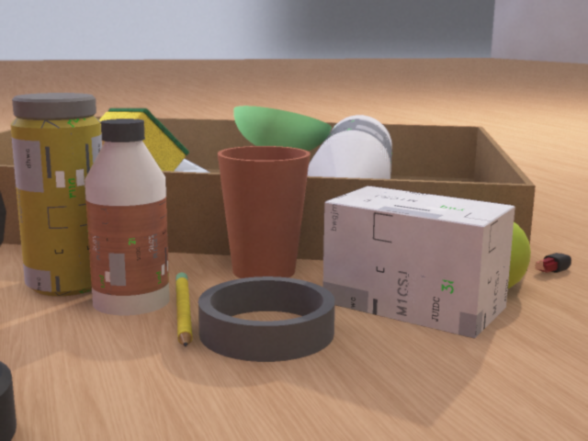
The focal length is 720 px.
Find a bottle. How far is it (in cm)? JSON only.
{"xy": [127, 223], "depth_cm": 50.1}
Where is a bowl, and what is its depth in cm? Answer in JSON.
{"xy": [280, 128], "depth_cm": 82.7}
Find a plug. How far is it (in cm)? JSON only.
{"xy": [554, 263], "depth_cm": 61.2}
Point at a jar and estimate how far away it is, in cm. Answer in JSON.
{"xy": [54, 187], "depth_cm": 52.6}
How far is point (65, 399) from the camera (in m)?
0.40
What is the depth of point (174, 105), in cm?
197.1
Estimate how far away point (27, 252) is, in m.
0.55
